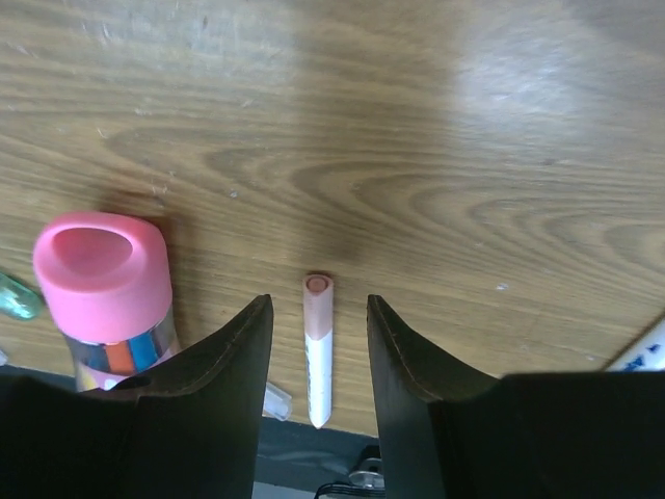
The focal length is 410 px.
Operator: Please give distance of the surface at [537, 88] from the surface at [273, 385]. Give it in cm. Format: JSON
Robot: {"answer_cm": 19.7}
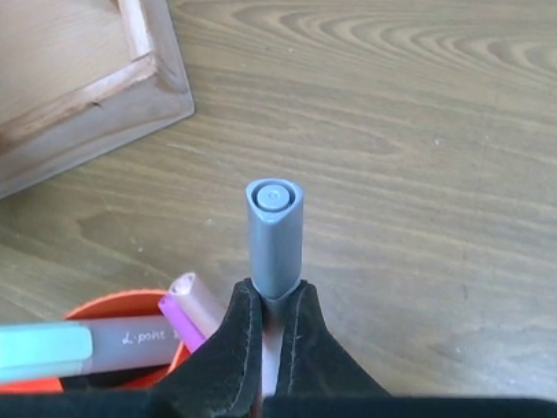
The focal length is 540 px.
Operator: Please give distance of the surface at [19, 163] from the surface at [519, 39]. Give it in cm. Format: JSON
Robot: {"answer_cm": 32.4}
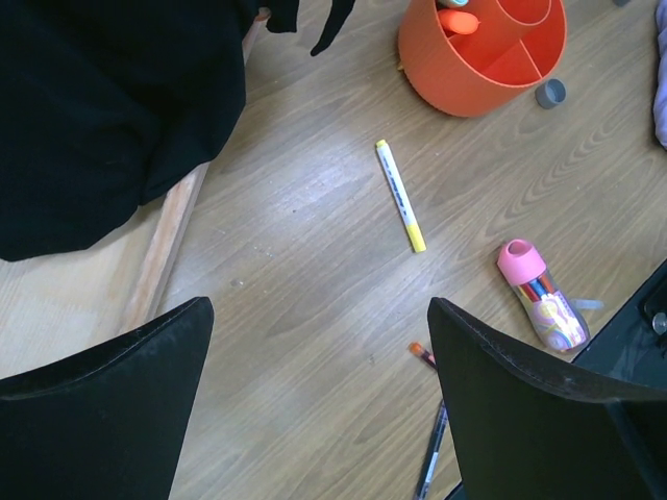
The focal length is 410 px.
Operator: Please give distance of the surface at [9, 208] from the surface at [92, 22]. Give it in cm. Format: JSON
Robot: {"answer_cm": 14.4}
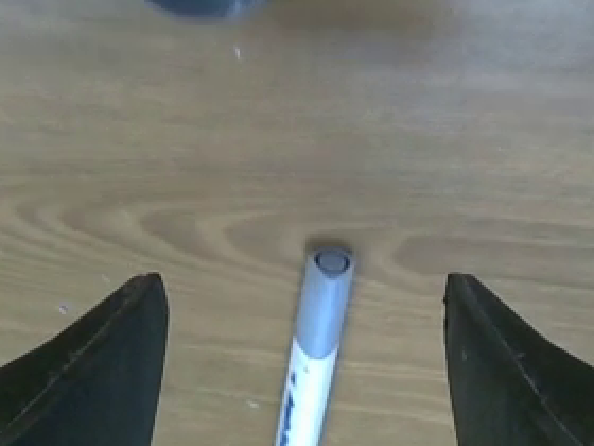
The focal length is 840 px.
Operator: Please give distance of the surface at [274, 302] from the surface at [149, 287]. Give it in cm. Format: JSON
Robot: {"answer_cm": 9.4}
